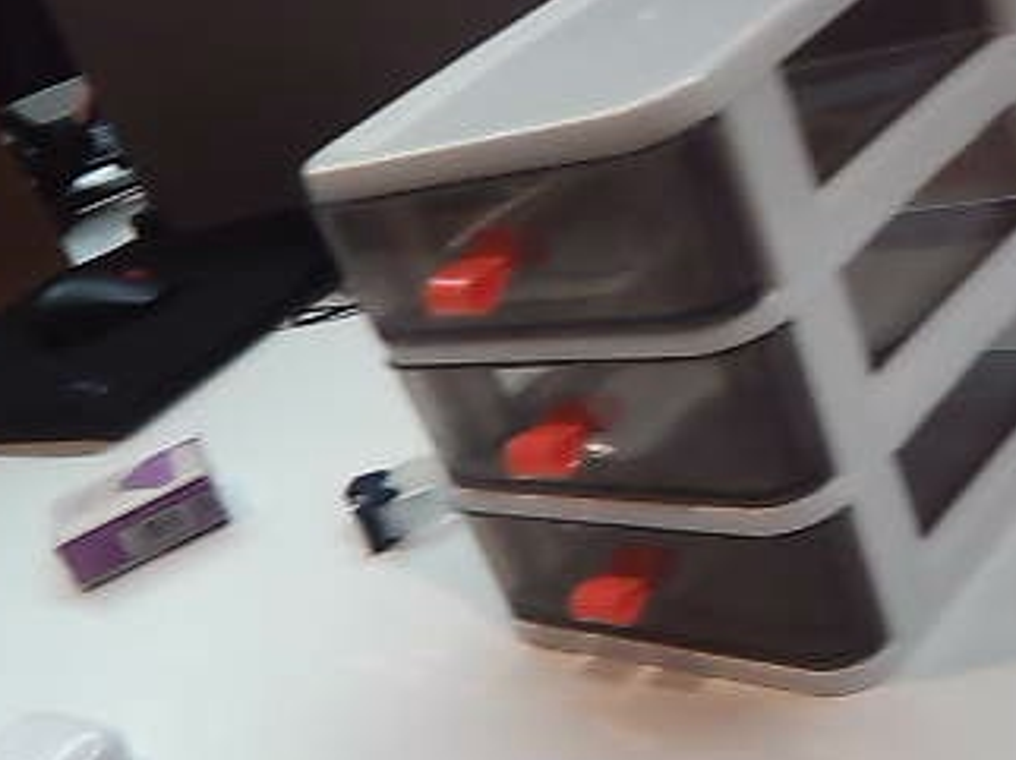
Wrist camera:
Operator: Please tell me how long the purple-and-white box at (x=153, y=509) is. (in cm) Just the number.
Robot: 7.4
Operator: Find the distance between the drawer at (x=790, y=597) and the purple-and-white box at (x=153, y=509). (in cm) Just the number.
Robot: 33.6
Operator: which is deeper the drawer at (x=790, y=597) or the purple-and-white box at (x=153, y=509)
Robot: purple-and-white box
